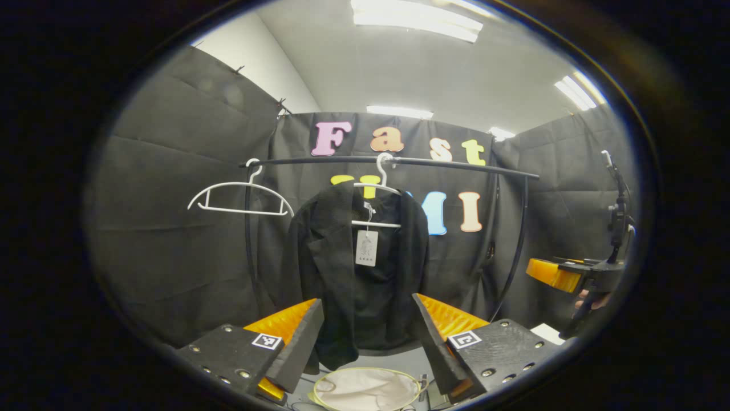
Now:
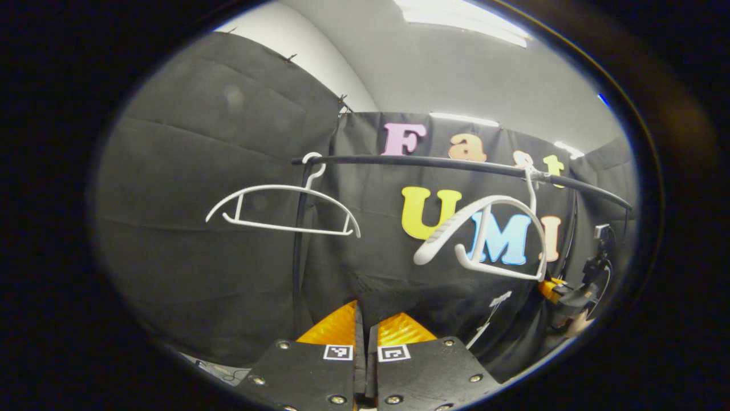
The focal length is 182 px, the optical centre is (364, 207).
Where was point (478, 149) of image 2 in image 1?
[397, 140]
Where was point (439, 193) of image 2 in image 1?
[361, 178]
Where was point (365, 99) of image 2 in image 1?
[304, 97]
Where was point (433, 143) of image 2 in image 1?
[357, 137]
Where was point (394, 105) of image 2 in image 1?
[333, 100]
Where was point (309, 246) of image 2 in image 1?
[259, 234]
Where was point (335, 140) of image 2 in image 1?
[273, 140]
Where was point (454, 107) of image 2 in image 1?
[390, 100]
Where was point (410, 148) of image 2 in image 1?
[337, 143]
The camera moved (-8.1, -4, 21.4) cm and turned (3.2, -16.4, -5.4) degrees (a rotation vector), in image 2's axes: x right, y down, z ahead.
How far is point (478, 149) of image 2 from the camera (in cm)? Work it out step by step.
In image 1: (397, 140)
Lens distortion: too large to triangulate
Depth by eye ≈ 93.3 cm
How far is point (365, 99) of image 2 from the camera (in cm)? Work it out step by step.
In image 1: (304, 97)
Lens distortion: too large to triangulate
Depth by eye ≈ 216.4 cm
